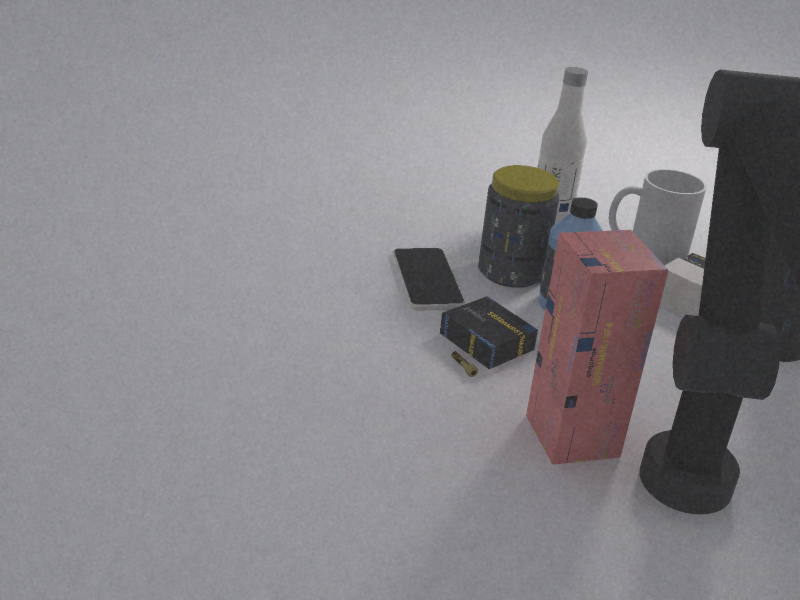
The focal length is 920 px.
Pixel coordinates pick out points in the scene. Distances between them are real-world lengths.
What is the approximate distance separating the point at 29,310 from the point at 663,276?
2.282 ft

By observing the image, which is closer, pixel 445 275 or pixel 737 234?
pixel 737 234

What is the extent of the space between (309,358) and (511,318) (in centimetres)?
23.4

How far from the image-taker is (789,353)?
3.477 ft

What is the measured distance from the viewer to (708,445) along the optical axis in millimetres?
815

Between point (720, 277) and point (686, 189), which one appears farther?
point (686, 189)

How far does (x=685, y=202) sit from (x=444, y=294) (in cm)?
33.8

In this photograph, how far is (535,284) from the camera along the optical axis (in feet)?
3.865

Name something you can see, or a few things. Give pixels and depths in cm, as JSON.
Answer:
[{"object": "box", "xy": [593, 343], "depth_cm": 81.3}]

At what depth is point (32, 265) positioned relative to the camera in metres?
1.129

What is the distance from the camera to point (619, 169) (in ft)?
5.001

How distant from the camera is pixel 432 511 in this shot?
81.9cm

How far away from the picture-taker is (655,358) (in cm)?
105.3

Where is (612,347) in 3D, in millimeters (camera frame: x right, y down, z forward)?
(189, 42, 821)

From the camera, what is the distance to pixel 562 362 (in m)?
0.844

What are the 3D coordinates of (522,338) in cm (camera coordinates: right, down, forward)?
(13.6, 4.3, 102.2)

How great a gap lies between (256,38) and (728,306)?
1.488m

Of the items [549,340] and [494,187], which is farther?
[494,187]
